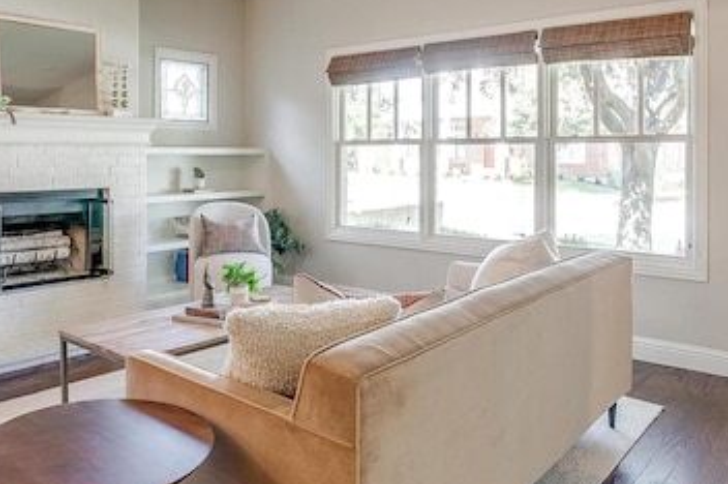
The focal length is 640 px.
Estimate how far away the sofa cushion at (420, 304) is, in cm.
239.8
